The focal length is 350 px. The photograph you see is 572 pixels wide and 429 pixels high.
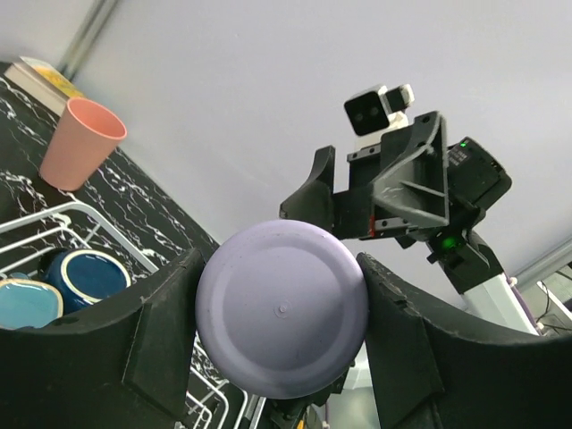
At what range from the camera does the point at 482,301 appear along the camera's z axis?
414 mm

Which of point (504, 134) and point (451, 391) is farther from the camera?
point (504, 134)

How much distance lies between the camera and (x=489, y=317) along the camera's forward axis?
16.72 inches

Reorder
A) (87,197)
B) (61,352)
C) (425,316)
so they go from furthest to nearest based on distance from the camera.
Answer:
(87,197), (425,316), (61,352)

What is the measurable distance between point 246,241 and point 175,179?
75.3 centimetres

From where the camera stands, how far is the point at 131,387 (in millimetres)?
75

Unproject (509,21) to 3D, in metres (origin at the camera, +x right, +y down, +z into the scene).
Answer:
(0.400, -0.354, 0.619)

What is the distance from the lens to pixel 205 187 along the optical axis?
816 mm

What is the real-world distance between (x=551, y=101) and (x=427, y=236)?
48.8 centimetres

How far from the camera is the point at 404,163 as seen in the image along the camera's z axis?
10.12 inches

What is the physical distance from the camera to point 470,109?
672 mm

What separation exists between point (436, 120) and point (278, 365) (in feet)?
0.83

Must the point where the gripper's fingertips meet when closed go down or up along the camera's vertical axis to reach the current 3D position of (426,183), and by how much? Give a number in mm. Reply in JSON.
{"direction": "up", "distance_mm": 47}

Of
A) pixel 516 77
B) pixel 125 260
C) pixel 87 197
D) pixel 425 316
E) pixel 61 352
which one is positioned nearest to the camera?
pixel 61 352

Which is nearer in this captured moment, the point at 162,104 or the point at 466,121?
the point at 466,121

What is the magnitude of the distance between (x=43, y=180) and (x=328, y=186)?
45.5 centimetres

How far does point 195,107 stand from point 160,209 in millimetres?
243

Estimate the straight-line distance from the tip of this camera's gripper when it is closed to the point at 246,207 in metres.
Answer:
0.67

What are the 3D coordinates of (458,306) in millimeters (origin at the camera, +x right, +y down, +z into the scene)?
(387, 200, 785)

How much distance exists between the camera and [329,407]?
2.042ft

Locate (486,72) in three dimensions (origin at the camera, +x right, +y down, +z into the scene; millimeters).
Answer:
(375, -273, 649)

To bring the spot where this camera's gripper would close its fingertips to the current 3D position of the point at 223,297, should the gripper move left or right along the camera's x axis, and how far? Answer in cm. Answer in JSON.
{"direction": "left", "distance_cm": 1.9}

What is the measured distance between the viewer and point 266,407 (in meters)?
0.51

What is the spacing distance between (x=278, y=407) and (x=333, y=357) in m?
0.47

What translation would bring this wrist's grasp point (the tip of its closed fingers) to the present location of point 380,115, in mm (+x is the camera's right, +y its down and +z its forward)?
(96, -123, 204)

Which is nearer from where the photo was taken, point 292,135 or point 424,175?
point 424,175

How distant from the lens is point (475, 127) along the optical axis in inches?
26.75
